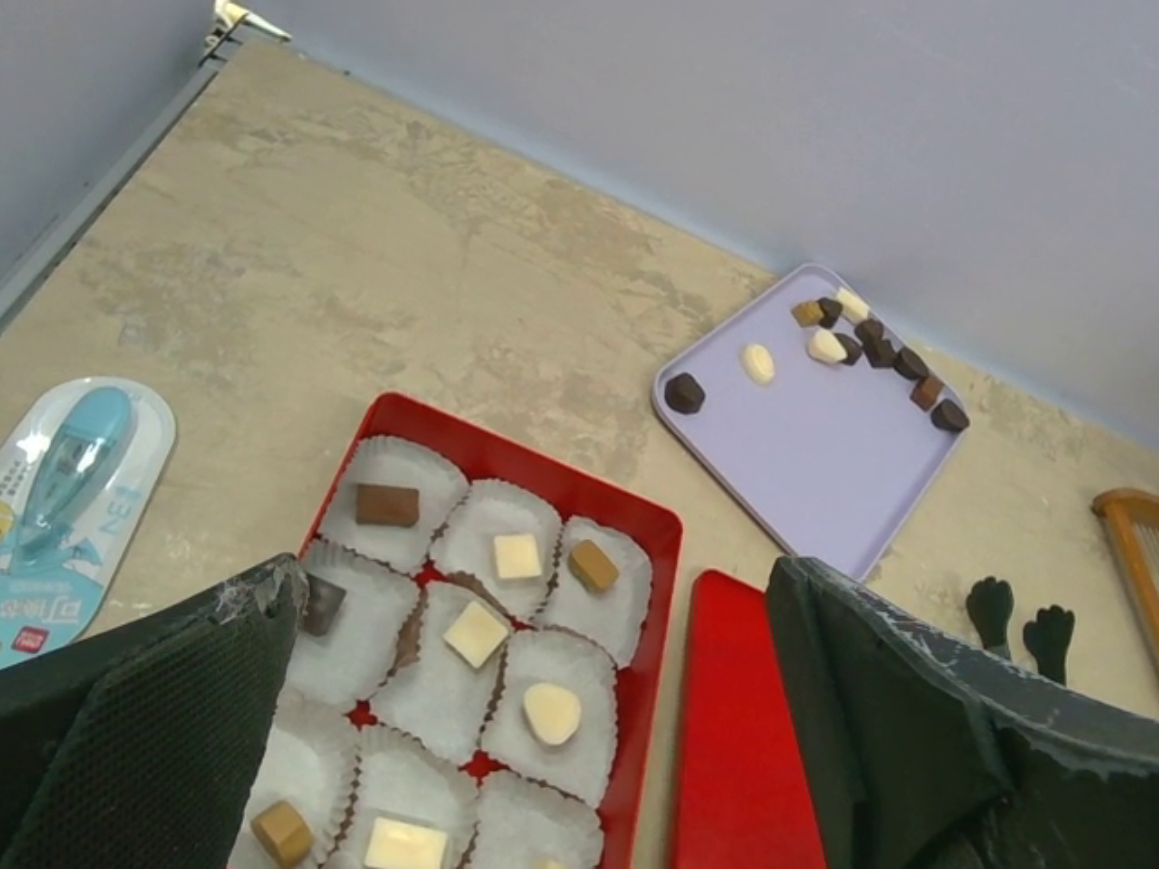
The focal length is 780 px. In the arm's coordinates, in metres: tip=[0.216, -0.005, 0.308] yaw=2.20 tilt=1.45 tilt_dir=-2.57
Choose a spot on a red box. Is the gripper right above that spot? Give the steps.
Red box: at (488, 457)
Spot straight below the gripper: (346, 816)
Offset right in the image ~ 0.048 m
Offset up in the image ~ 0.200 m
Image right, in the arm's axes = (cos(yaw), sin(yaw)) = (cos(2.20), sin(2.20)) = (-0.589, 0.808)
Image up, in the arm's axes = (-sin(yaw), cos(yaw)) = (-0.808, -0.589)
Move = offset right * image right + offset up * image up = 0.048 * (-0.589, 0.808) + 0.200 * (-0.808, -0.589) = (-0.190, -0.079) m
Goal = tip + move = (0.216, -0.005) + (-0.190, -0.079) = (0.026, -0.084) m
Length of the move = sqrt((-0.190)**2 + (-0.079)**2) = 0.206 m
Lined up (within 0.02 m)? 0.206 >= 0.02, so no
